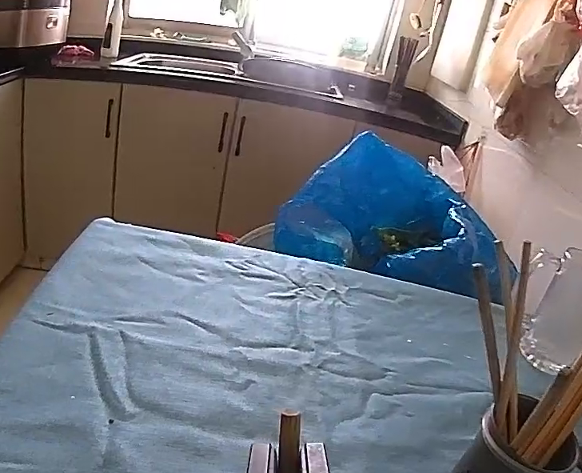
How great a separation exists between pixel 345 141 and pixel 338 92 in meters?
0.23

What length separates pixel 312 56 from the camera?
6.572ft

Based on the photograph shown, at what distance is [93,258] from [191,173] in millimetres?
1049

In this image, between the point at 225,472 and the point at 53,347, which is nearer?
the point at 225,472

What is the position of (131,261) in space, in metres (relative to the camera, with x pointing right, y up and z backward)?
(-0.190, -0.025, -0.568)

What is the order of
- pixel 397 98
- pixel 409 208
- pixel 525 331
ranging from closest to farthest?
pixel 525 331 < pixel 409 208 < pixel 397 98

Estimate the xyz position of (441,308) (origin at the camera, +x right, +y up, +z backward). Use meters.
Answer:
(0.202, -0.092, -0.632)

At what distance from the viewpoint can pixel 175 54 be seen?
186.6 centimetres

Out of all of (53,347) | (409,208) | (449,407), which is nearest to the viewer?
(53,347)

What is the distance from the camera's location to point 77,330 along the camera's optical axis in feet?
1.43

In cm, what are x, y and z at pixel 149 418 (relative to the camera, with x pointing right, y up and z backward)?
(-11.5, -14.3, -36.4)

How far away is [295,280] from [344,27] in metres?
1.68

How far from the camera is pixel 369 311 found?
586 mm

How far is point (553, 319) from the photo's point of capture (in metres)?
0.55

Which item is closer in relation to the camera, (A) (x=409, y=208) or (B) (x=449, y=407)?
(B) (x=449, y=407)

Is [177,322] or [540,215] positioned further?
[540,215]

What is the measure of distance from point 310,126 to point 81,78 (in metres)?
0.74

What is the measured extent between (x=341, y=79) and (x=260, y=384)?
173.2 cm

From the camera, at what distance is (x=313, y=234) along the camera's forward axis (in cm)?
85.2

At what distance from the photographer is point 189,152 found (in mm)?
1541

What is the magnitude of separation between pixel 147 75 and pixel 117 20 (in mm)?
432

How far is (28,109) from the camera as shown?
1.45m

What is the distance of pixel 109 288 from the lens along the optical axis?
0.51 meters
